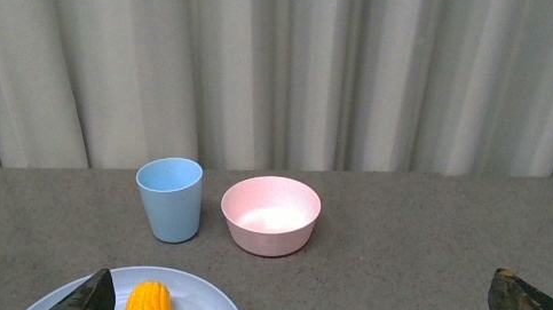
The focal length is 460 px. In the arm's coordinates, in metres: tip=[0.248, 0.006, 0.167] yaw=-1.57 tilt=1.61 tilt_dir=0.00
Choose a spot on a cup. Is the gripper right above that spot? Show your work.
Cup: pixel (171, 198)
Where the gripper would land: below the picture
Offset right in the picture ≈ -0.106 m
Offset up in the picture ≈ 0.363 m
Picture right, in the arm's axes = (cos(yaw), sin(yaw)) = (cos(-1.57), sin(-1.57)) = (0.001, -1.000)
Picture up, in the arm's axes = (-sin(yaw), cos(yaw)) = (1.000, 0.001)
Move = offset right · picture right + offset up · picture up = -0.106 · (0.001, -1.000) + 0.363 · (1.000, 0.001) = (0.363, 0.106) m
Goal = tip + move = (0.248, 0.006) + (0.363, 0.106) = (0.611, 0.112) m
Distance to move = √(0.363² + 0.106²) = 0.378 m
Lined up (within 0.02 m)? 0.378 ≥ 0.02, so no
